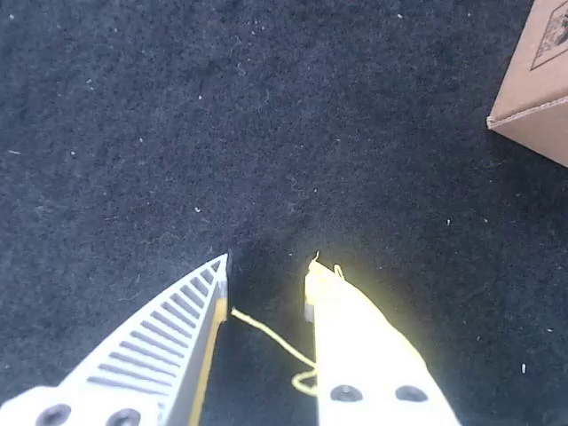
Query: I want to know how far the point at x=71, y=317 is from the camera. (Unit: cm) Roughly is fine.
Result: It's roughly 13 cm from the lens.
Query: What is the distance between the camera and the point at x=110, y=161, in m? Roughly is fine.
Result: About 0.13 m from the camera.
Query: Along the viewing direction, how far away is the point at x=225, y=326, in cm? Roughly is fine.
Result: It's about 14 cm away.
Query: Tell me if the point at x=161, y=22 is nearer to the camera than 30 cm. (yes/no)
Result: yes
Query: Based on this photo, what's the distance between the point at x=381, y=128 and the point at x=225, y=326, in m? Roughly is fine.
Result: About 0.09 m.
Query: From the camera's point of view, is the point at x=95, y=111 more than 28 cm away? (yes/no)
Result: no
